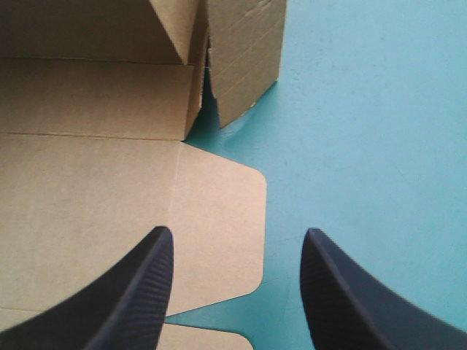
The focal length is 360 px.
<question>which way to nudge the arm for the cardboard box at pixel <103, 76>, left or right
Use a full sentence.</question>
<answer>To reach the cardboard box at pixel <103, 76>, the hand has to go left.</answer>
<question>remaining gripper advance to the cardboard box at pixel <103, 76>? Use a full sentence.</question>
<answer>The cardboard box at pixel <103, 76> lies ahead of the gripper tips, along the gripper axis, by 33.4cm.</answer>
